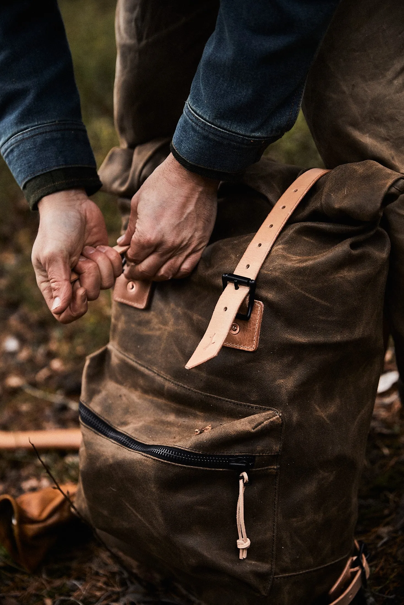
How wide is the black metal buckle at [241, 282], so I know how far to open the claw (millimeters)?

Probably around 41 mm.

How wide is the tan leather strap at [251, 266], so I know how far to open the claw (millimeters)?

Probably around 26 mm.

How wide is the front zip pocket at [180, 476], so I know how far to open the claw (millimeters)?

Probably around 262 mm.

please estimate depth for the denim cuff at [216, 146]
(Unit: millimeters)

993 mm.

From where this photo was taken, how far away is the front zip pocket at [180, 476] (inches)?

Approximately 40.3 in.

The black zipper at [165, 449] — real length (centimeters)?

It's about 22.2 cm long.

